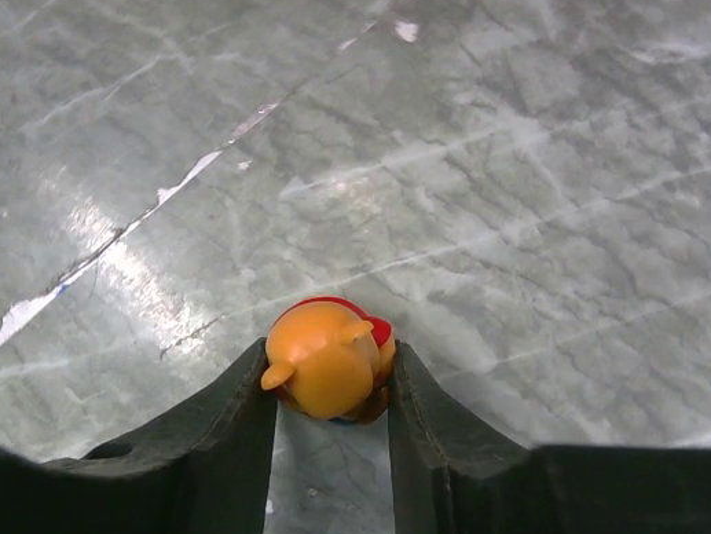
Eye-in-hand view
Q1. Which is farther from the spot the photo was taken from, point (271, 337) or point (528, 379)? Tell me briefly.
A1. The more distant is point (528, 379).

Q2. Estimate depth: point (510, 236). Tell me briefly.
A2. About 156 millimeters from the camera.

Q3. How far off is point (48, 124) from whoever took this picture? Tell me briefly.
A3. Roughly 159 millimeters from the viewpoint.

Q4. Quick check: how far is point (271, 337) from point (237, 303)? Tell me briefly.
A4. ~42 millimeters

